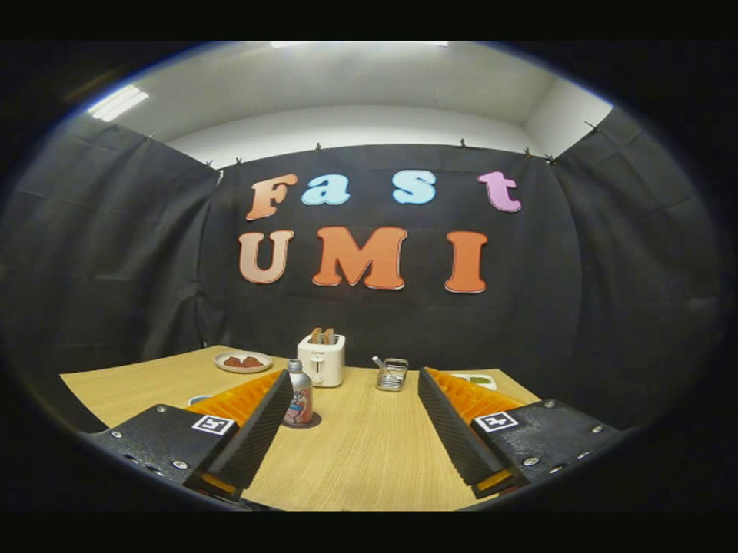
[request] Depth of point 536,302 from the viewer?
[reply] Approximately 85.3 cm.
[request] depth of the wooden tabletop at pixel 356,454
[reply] Approximately 35.5 cm.
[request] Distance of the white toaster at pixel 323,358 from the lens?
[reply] Approximately 63.0 cm.
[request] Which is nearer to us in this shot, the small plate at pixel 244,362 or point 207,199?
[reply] The small plate at pixel 244,362.
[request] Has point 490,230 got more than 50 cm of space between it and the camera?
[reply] Yes.
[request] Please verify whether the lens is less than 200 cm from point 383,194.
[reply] Yes.
